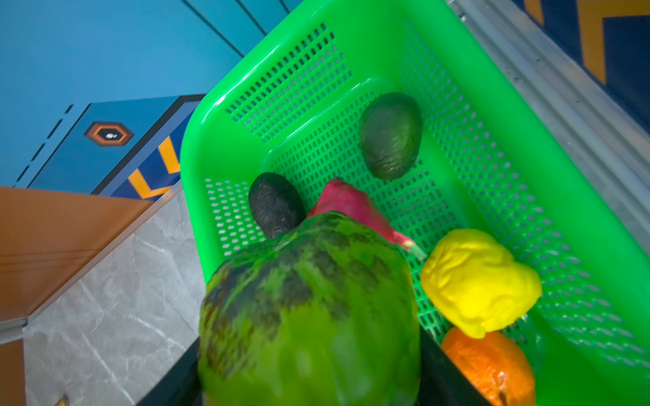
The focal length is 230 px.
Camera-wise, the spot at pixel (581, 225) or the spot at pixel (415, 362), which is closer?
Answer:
spot at pixel (415, 362)
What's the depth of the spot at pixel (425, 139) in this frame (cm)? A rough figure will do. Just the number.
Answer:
23
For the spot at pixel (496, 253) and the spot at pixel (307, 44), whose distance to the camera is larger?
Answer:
spot at pixel (307, 44)
